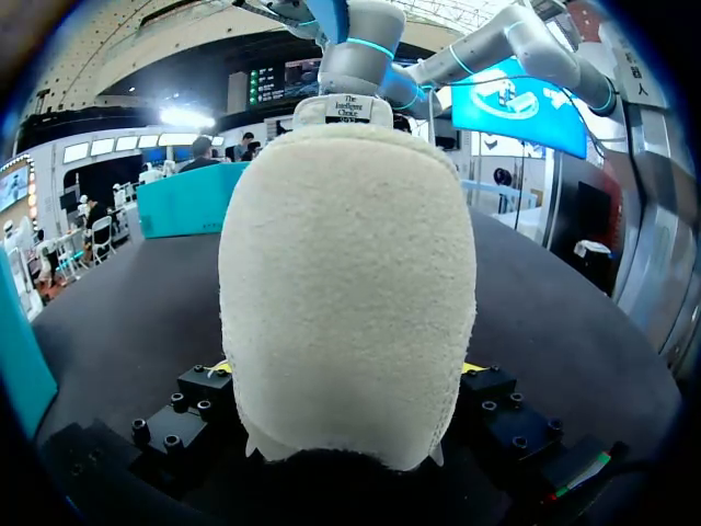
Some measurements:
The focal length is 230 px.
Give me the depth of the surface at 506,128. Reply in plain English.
Seen from the camera, the surface at 506,128 lies at a depth of 104.5 cm.
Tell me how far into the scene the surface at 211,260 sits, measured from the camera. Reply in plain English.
The depth at the surface at 211,260 is 29.3 cm.
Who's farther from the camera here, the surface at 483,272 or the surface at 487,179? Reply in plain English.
Of the surface at 483,272 and the surface at 487,179, the one with the larger depth is the surface at 487,179.
